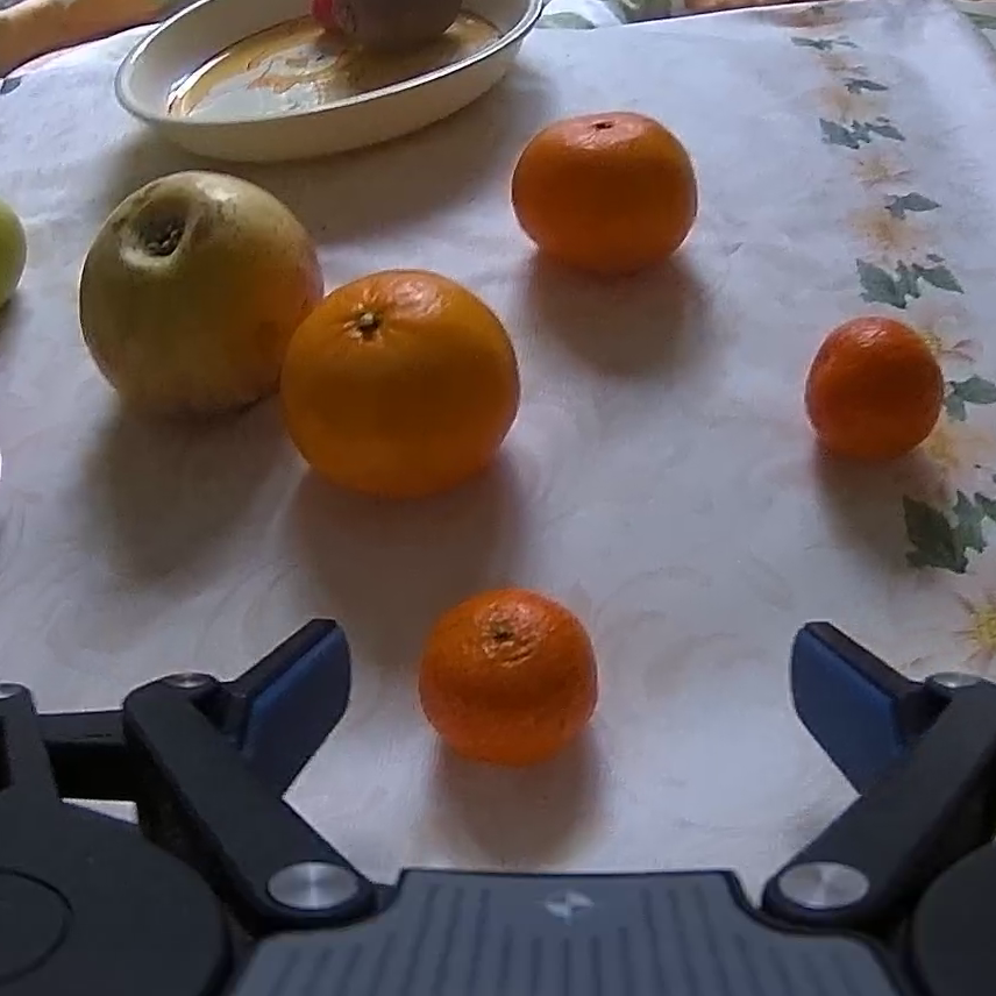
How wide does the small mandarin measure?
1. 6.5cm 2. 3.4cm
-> 2
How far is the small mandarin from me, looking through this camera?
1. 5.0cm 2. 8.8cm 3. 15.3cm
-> 3
